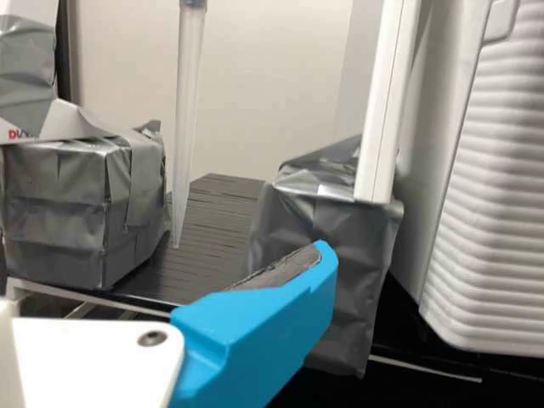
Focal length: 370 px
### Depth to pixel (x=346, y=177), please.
Somewhere near 243 mm.

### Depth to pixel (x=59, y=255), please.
Somewhere near 293 mm.

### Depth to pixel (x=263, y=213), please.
Somewhere near 229 mm.

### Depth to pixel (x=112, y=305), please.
Somewhere near 302 mm.

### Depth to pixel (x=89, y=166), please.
Somewhere near 273 mm.

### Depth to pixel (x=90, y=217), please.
Somewhere near 281 mm.

